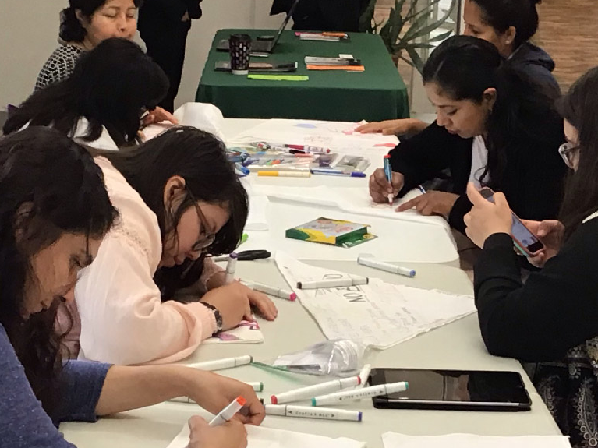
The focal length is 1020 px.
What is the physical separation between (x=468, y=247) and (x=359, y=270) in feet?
3.22

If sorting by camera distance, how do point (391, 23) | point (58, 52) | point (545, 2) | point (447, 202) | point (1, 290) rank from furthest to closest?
point (545, 2)
point (391, 23)
point (58, 52)
point (447, 202)
point (1, 290)

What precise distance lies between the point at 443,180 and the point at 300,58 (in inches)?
54.6

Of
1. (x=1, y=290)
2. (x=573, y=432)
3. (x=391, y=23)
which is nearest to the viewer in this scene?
(x=1, y=290)

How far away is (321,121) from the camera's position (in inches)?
145

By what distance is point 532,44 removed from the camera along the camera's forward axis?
11.1 ft

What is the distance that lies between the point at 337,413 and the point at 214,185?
1.55ft

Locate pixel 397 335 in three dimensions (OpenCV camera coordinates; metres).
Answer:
(0.17, 0.19, 1.76)

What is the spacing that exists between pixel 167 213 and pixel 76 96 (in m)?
0.94

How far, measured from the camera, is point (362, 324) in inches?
71.1

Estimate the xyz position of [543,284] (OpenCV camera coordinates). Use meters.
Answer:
(0.40, 0.10, 1.66)

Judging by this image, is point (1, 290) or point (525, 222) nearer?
point (1, 290)

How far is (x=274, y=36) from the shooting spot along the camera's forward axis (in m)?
4.83

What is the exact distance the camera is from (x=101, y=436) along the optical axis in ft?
4.52

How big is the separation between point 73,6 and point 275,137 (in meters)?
1.18

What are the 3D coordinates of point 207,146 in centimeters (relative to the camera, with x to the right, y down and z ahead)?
(-16, -13, 174)

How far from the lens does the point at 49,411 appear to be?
134 cm

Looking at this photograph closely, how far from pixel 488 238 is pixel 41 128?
0.99 metres

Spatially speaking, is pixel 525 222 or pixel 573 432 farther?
pixel 525 222

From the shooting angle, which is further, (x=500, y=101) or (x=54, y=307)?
(x=500, y=101)

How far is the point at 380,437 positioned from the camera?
4.58ft

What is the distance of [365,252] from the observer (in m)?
2.25

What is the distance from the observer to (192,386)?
1.43m
